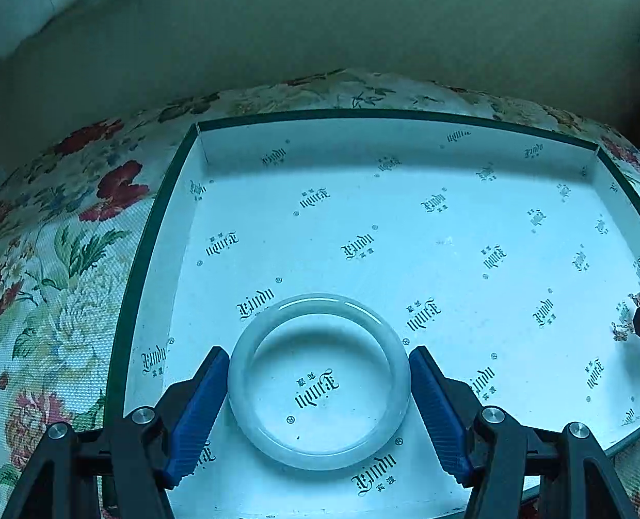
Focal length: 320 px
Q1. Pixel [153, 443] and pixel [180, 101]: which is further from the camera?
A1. Between pixel [153, 443] and pixel [180, 101], the object deeper in the scene is pixel [180, 101].

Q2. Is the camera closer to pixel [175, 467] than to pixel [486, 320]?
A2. Yes

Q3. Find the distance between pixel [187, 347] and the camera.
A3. Pixel [187, 347] sits 13 centimetres from the camera.

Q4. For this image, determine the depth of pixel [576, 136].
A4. The distance between the camera and pixel [576, 136] comes out to 30 centimetres.

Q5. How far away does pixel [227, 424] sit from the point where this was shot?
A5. Seen from the camera, pixel [227, 424] lies at a depth of 11 centimetres.

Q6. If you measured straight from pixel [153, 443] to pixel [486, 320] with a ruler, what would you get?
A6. The segment joining pixel [153, 443] and pixel [486, 320] has a length of 14 centimetres.

